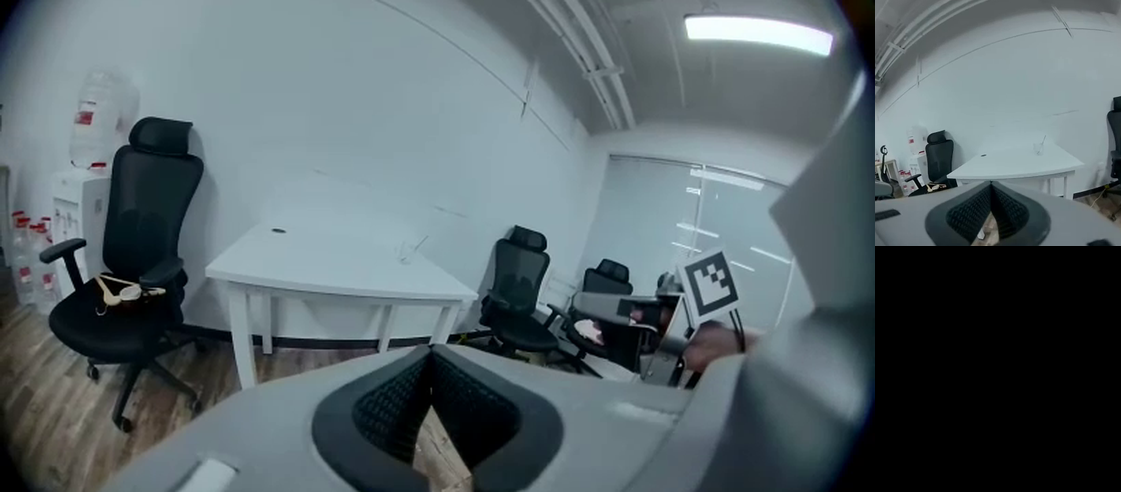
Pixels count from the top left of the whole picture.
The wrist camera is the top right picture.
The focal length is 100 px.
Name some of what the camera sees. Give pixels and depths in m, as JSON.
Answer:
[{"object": "table", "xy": [1021, 161], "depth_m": 0.714}, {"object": "cup", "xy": [1039, 147], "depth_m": 0.800}]

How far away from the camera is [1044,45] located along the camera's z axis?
3.469ft

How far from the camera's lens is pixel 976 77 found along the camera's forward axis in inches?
49.53

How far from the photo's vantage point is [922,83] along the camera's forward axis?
1510 mm

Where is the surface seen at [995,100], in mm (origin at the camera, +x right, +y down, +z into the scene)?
(-31, -264, 1198)

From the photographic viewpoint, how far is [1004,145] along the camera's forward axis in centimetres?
117.1

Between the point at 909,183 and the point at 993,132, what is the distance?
1881mm

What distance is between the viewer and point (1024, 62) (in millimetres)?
1116

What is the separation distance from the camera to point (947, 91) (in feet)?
4.490

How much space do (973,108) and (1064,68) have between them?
1.182m

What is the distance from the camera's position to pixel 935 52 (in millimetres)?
1454

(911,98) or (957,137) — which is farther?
(911,98)

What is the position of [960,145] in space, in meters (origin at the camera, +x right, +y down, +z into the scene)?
(-0.516, 0.300, 1.314)

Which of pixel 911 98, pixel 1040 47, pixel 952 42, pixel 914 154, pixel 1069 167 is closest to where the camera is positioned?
pixel 1069 167

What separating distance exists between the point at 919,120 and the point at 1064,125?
216.5 cm

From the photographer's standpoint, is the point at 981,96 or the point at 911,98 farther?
the point at 911,98

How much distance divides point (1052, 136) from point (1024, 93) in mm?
567

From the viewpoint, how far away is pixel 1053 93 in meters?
1.043
